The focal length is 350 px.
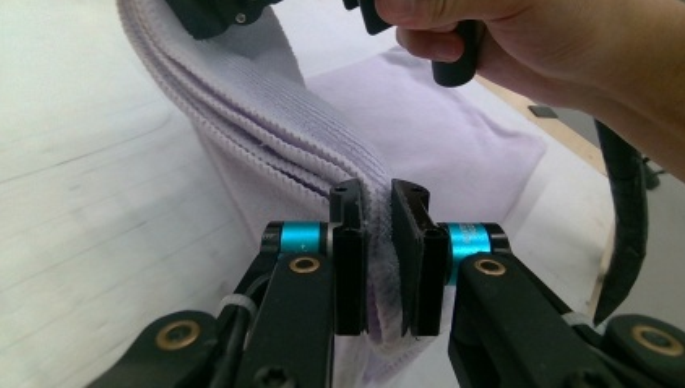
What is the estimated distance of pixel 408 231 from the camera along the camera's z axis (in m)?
0.086

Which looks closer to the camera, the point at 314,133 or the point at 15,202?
the point at 314,133

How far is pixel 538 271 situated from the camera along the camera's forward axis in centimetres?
25.1

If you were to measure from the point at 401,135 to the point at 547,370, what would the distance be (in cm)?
26.8

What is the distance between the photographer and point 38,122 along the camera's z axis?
199 mm

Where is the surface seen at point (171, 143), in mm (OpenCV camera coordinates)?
(-107, -31, 219)

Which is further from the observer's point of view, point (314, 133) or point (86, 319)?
point (86, 319)

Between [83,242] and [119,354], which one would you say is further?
[83,242]

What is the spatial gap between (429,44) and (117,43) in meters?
0.233

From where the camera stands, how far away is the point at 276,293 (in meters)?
0.060

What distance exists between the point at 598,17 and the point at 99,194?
239 millimetres

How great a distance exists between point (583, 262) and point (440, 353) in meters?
0.165

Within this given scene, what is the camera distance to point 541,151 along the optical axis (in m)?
0.359

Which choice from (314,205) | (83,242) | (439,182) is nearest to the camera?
(314,205)

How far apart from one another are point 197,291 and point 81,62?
187mm

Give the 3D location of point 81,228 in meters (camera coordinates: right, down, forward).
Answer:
(-0.127, 0.017, 0.170)

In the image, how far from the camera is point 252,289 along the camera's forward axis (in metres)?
0.069

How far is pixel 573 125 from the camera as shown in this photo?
1.573 feet

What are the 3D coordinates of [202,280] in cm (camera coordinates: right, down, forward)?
(-6.9, 4.2, 17.3)

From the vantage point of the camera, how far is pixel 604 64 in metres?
0.143

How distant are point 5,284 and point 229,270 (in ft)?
0.293

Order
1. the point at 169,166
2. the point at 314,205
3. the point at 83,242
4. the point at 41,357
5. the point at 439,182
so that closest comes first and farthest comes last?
the point at 314,205 < the point at 41,357 < the point at 83,242 < the point at 169,166 < the point at 439,182

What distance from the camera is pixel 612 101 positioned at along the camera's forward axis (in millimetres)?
164
